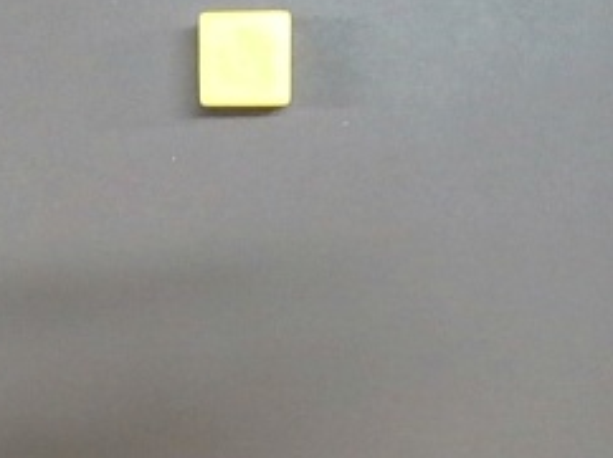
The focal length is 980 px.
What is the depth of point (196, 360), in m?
0.62
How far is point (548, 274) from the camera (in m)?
0.60
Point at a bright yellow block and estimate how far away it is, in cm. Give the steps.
Pixel: (241, 46)
Edge pixels: (244, 11), (244, 107)
Size in the image = 107 - 11 = 96 px
True size ≈ 5.1 cm
Distance from the camera = focal length · true size / size in the image = 980 · 5.1 / 96 = 52.1 cm
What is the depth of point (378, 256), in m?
0.60
